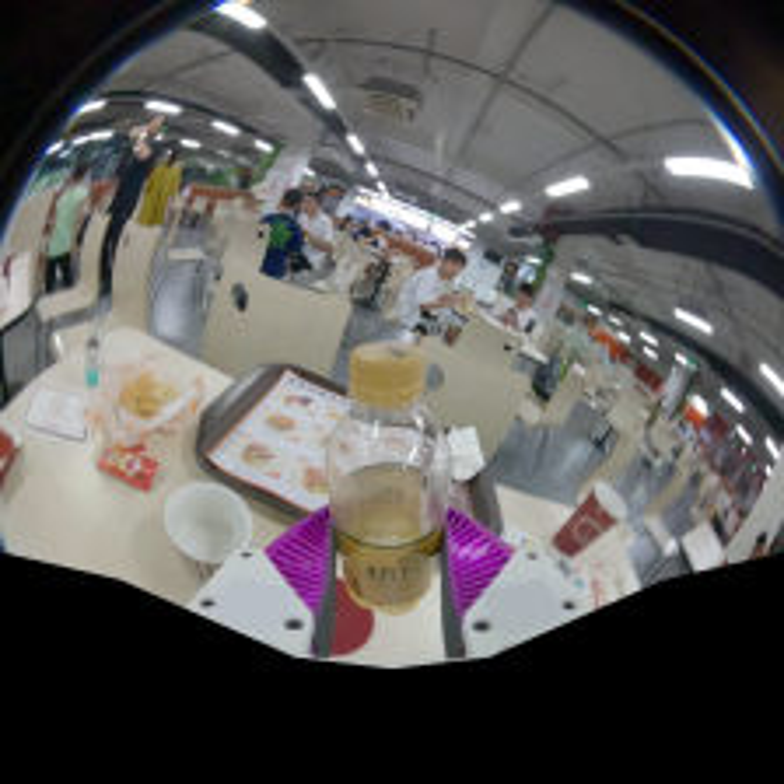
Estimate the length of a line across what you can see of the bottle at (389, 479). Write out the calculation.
True size ≈ 4.3 cm
Endpoints: (327, 479), (449, 479)
Apparent size = 449 − 327 = 122 px
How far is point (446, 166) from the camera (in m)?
5.148
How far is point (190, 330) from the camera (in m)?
1.967
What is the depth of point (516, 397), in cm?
79.2
